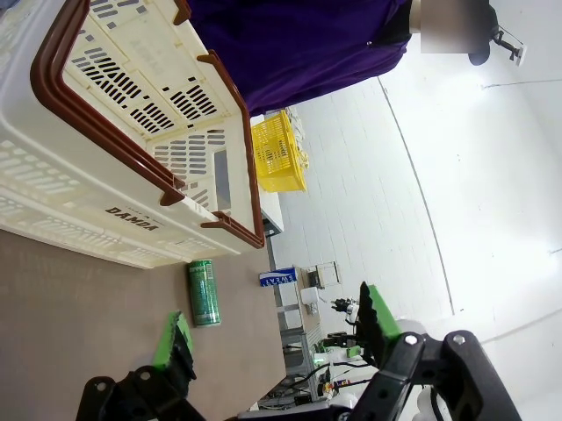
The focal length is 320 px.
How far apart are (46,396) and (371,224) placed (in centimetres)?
410.3

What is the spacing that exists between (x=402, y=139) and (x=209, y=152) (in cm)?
416.1

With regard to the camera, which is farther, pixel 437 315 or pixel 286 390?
pixel 437 315

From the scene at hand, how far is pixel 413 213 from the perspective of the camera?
3893 millimetres

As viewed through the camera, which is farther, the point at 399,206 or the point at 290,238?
the point at 290,238

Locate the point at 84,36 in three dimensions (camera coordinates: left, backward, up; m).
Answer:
(0.262, -0.293, 0.243)

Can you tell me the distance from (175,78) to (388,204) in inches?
154.69

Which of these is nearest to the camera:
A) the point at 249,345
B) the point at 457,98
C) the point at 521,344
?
the point at 249,345

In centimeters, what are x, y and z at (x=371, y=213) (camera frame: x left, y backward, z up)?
(-109.8, -411.9, 16.3)

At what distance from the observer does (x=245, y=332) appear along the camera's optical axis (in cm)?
81.1

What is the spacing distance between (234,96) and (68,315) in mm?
401

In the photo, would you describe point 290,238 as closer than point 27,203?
No

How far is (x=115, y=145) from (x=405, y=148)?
440.8 centimetres

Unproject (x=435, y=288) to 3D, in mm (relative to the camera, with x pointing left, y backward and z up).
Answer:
(-1821, -3604, -776)

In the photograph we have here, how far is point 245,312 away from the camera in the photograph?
2.767 ft

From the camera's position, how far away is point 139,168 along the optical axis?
0.602ft

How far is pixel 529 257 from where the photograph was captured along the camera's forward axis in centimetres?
317.0

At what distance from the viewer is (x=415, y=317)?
142.85 inches

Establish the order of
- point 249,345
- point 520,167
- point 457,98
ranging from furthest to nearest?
point 457,98
point 520,167
point 249,345

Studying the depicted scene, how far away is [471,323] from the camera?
3.329 meters

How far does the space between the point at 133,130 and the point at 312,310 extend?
8.607 ft

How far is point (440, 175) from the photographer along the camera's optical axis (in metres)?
3.830

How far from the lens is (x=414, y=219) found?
386.6 centimetres
